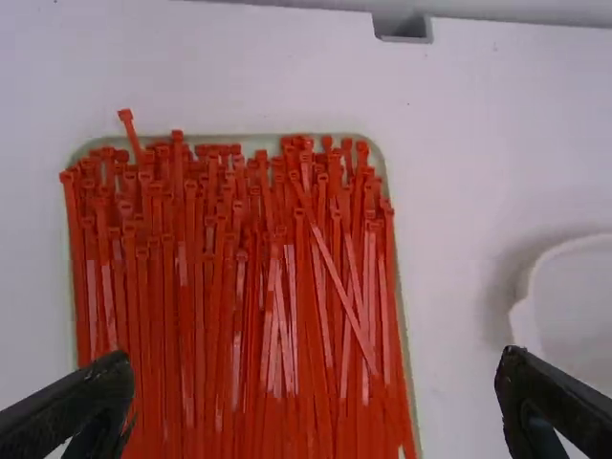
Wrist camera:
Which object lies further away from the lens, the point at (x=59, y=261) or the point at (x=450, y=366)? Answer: The point at (x=450, y=366)
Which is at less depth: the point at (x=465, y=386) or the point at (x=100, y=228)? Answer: The point at (x=100, y=228)
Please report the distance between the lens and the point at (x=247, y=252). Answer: 30.1 centimeters
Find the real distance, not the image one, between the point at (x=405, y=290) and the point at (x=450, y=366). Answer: 8.4 centimeters
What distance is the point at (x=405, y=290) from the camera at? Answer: 34.6 centimeters
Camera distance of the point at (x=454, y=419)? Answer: 34.1 centimeters
